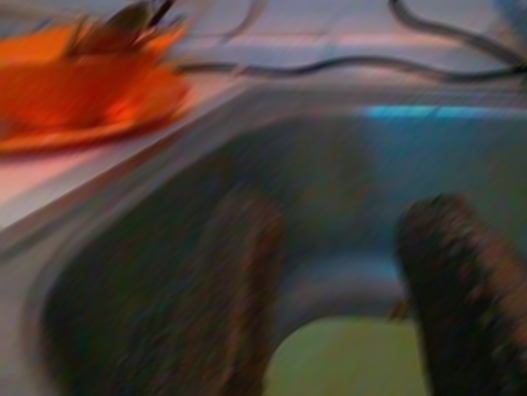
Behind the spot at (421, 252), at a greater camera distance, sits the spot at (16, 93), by 27.8 centimetres.
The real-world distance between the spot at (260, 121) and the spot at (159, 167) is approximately 10.9 centimetres.
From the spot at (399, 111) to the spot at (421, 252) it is 34.5 centimetres.
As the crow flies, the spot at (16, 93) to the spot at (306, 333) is 26.4 centimetres.
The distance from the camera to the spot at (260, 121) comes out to 41.4 centimetres.
